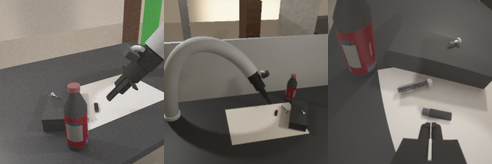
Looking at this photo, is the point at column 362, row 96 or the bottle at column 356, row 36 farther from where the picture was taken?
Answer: The point at column 362, row 96.
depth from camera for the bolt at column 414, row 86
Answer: 23.1 cm.
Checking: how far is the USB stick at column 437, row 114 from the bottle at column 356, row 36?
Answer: 17.6 cm.
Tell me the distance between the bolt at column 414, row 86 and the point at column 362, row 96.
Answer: 9.8 cm.
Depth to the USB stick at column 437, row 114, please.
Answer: 20.8 cm.
